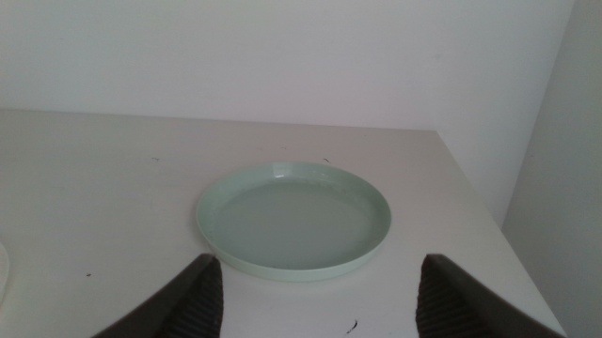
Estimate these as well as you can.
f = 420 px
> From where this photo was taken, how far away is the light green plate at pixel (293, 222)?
42.1 centimeters.
